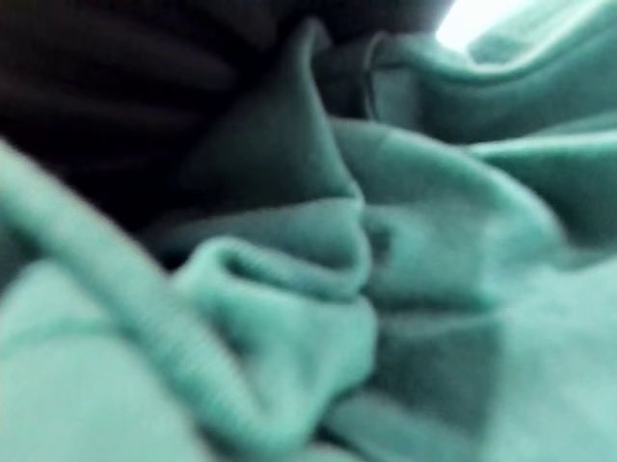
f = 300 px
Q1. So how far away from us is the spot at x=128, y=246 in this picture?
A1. 3.5 cm

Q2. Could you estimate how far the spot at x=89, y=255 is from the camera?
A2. 3.6 cm

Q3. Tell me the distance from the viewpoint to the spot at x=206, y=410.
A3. 3.4 cm

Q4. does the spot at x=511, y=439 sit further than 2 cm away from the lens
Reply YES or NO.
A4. YES

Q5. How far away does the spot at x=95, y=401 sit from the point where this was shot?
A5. 3.1 cm

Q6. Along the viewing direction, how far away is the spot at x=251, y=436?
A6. 3.5 cm

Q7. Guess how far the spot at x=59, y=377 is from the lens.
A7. 3.2 cm

